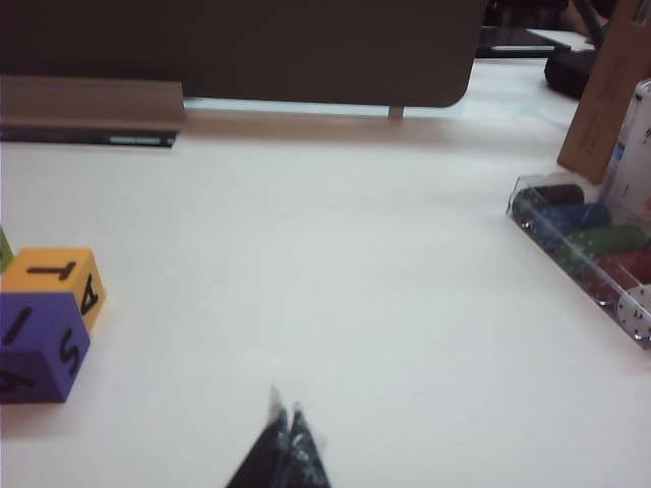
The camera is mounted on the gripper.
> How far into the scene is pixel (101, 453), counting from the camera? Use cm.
27.7 centimeters
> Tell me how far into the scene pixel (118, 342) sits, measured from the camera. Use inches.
13.6 inches
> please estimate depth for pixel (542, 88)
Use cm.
92.8 centimeters
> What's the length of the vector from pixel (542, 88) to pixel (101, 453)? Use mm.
961 millimeters
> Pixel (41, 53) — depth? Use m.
0.641 meters
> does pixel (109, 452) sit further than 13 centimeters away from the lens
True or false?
True
